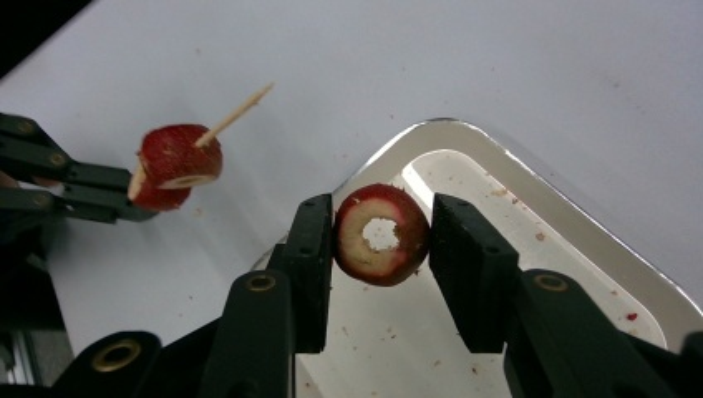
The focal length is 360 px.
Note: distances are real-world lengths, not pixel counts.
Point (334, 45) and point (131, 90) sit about 0.169 m from each other.
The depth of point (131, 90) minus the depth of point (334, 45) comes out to 0.048 m.
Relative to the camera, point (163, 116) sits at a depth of 0.261 m.
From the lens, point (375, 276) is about 0.084 m away.
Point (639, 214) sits 0.153 m from the camera.
